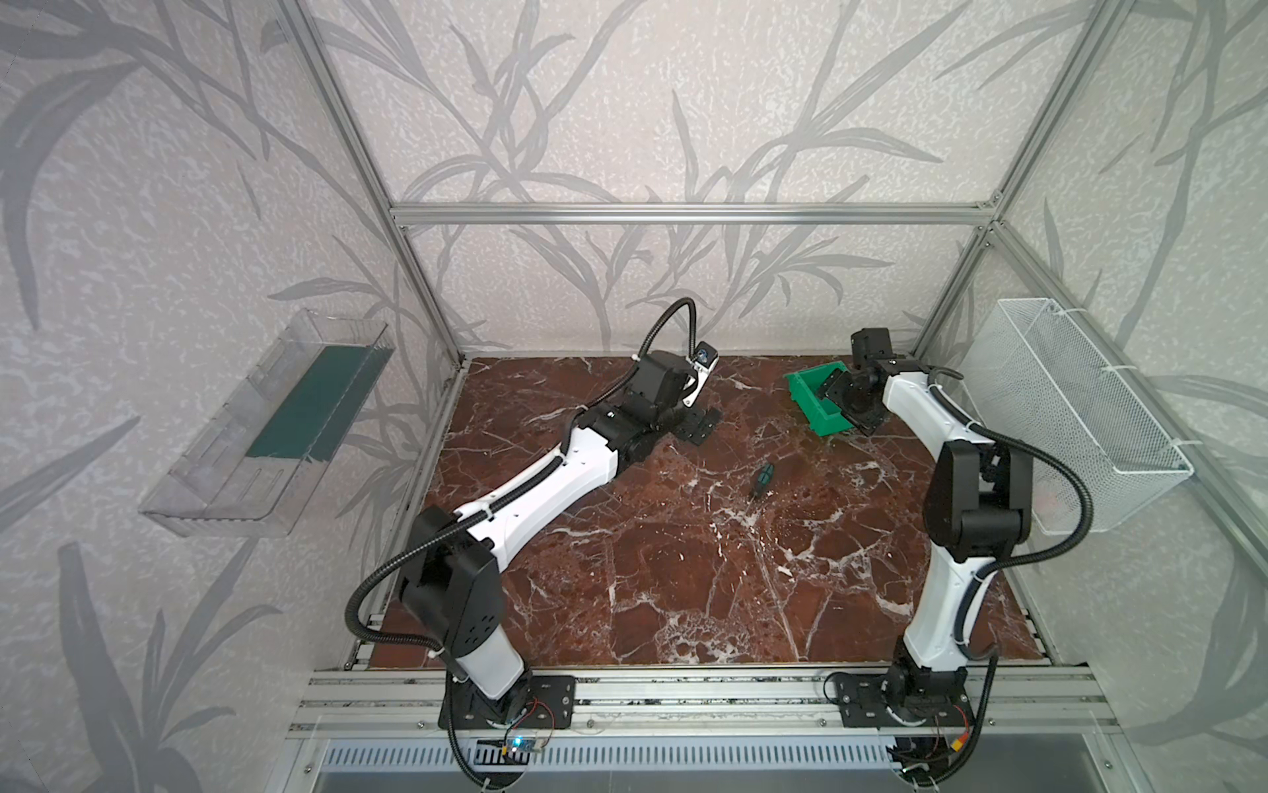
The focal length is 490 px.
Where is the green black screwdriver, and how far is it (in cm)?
(767, 474), 99.7 cm
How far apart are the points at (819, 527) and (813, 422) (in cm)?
23.0
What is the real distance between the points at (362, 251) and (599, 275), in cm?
45.9
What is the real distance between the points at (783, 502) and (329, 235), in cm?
95.5
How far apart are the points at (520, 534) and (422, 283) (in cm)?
80.4
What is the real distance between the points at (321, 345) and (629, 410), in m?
0.555
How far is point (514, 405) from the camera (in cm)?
114.0
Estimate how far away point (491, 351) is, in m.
1.271
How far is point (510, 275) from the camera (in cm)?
109.8
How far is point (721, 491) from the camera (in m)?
0.992
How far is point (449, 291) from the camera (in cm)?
112.2
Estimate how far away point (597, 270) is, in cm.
109.0
